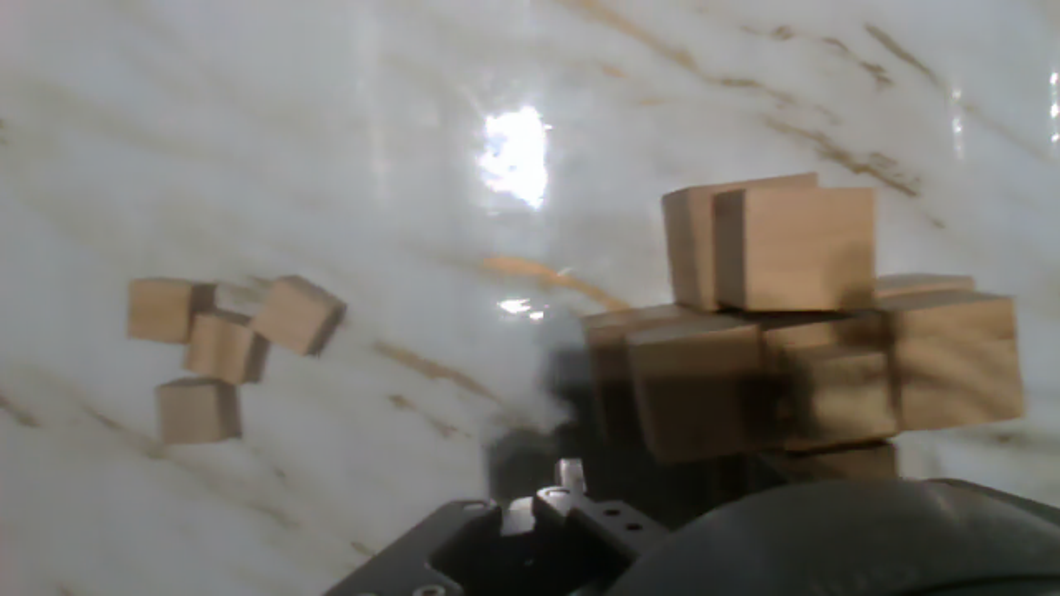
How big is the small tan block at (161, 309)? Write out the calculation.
True size ≈ 3.4 cm
Edge pixels: (127, 306), (196, 313)
Apparent size = √((196 - 127)² + (313 - 306)²) = 69 px
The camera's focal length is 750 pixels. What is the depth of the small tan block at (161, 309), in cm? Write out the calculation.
Distance from the camera = focal length · true size / apparent size = 750 · 3.4 / 69 = 37.0 cm
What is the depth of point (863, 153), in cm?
39.5
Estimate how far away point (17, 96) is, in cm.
38.7
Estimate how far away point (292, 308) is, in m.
0.37
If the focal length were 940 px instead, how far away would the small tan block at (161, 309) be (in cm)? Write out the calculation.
Distance from the camera = focal length · true size / apparent size = 940 · 3.4 / 69 = 46.3 cm
